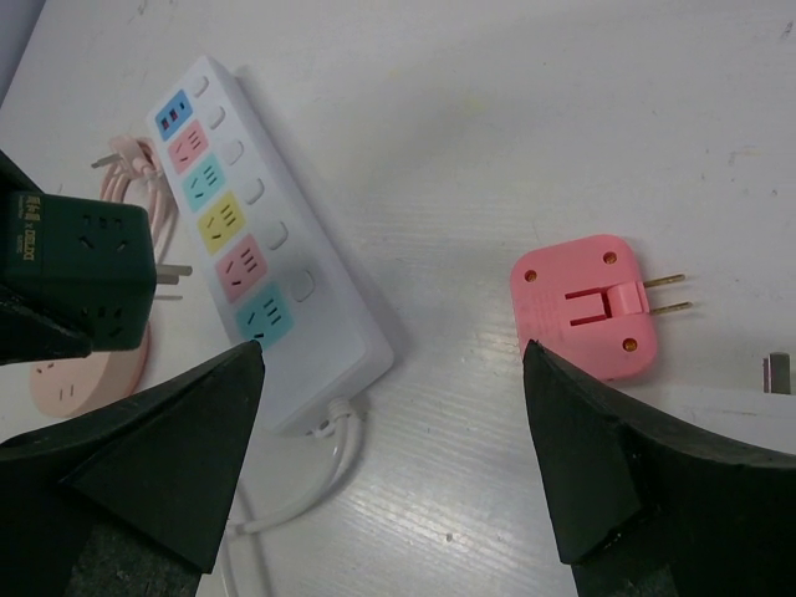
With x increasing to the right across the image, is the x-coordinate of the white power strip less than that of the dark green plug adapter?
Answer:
No.
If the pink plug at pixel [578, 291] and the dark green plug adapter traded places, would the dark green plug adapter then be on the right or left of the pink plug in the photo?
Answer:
Right.
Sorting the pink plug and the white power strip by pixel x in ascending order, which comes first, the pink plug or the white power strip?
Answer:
The white power strip.
